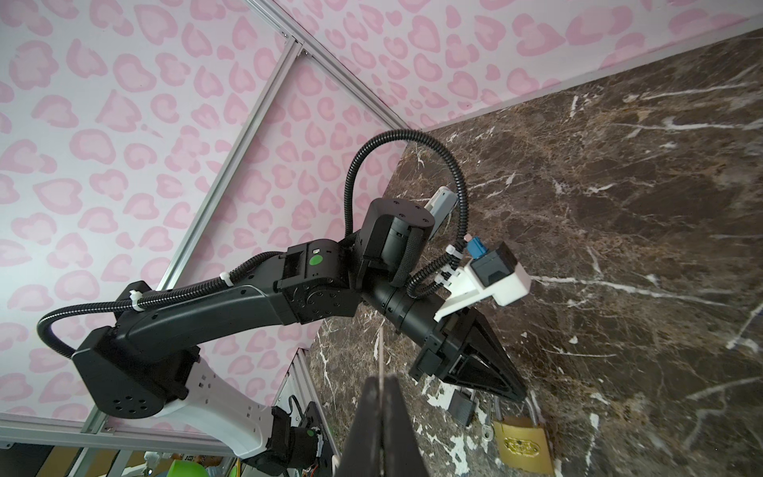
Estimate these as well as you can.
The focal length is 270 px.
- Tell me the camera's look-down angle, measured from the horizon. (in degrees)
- about 28°
